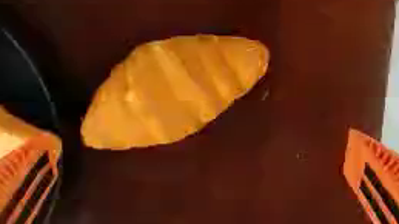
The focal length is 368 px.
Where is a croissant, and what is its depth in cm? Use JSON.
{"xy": [176, 91], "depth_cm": 23.3}
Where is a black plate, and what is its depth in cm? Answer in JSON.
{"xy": [5, 62], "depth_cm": 27.8}
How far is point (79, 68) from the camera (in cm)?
28.0
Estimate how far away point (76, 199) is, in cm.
29.7
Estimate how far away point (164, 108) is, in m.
0.234
